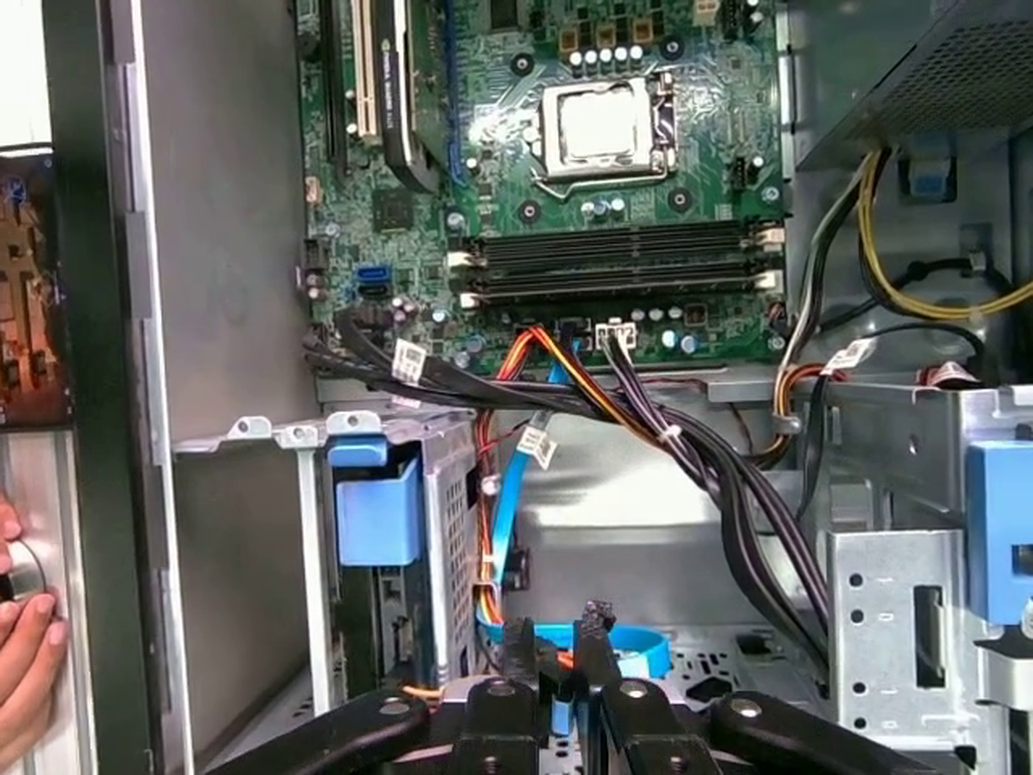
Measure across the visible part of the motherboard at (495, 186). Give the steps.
True size ≈ 24.1 cm
Edges: (305, 186), (782, 186)
Apparent size = 782 - 305 = 477 px
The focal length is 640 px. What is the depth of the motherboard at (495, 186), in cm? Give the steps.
Depth = focal length · true size / apparent size = 640 · 24.1 / 477 = 32.3 cm
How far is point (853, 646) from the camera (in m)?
0.173
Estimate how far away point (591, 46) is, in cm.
31.6
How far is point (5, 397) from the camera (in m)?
0.374
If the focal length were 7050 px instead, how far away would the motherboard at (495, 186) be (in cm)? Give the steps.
Depth = focal length · true size / apparent size = 7050 · 24.1 / 477 = 356.2 cm
